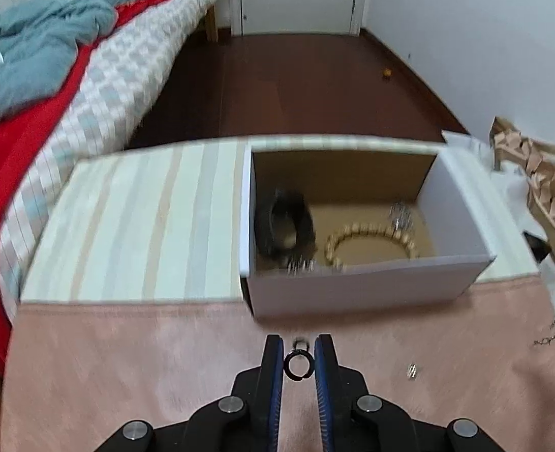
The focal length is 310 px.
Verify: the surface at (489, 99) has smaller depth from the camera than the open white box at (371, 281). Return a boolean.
False

